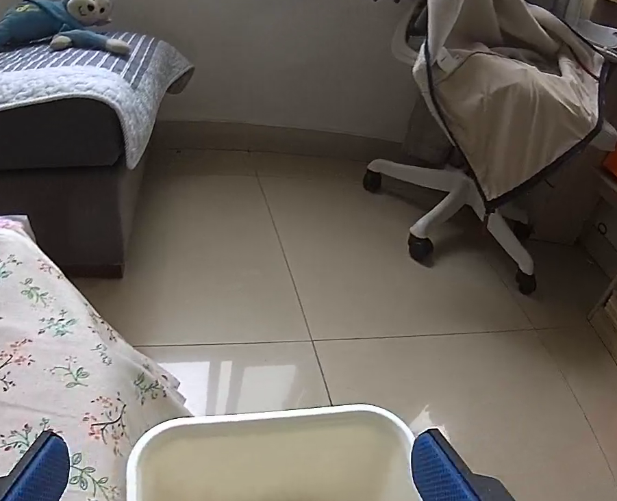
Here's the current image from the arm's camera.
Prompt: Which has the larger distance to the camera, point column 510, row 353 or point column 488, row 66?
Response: point column 510, row 353

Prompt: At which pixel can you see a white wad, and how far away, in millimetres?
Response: I don't see the white wad anywhere in the frame.

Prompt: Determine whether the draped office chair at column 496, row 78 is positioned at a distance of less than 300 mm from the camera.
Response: no

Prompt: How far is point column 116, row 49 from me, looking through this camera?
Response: about 637 mm

